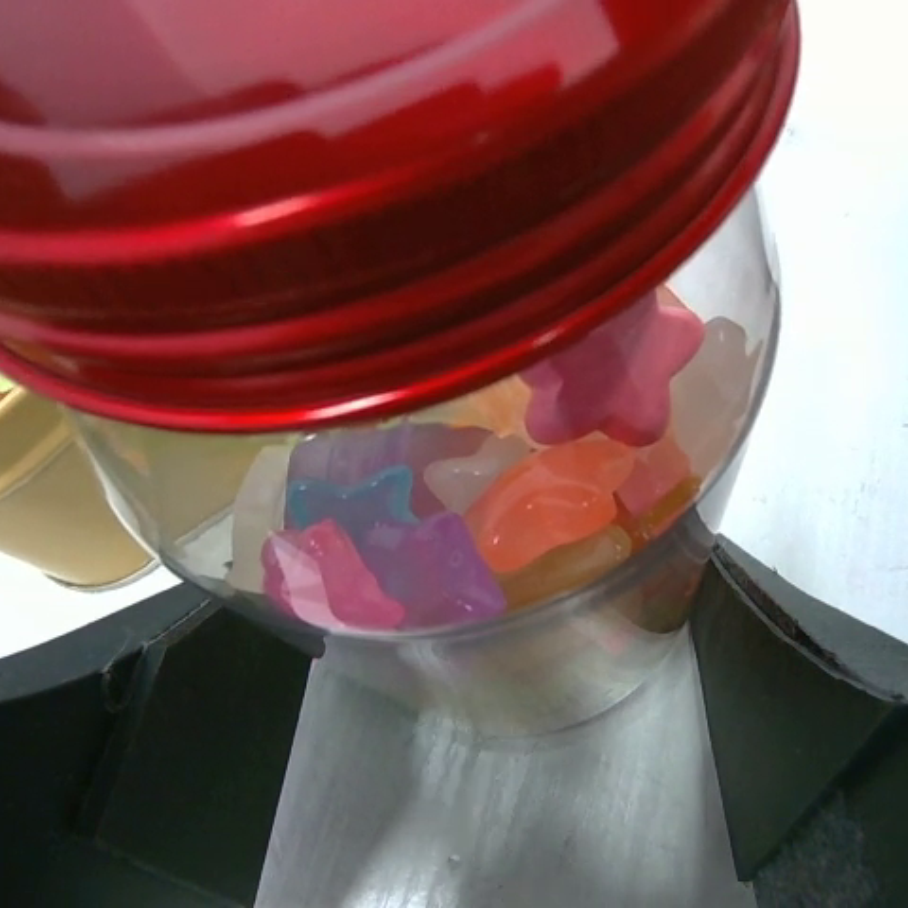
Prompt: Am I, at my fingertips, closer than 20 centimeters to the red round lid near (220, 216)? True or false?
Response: True.

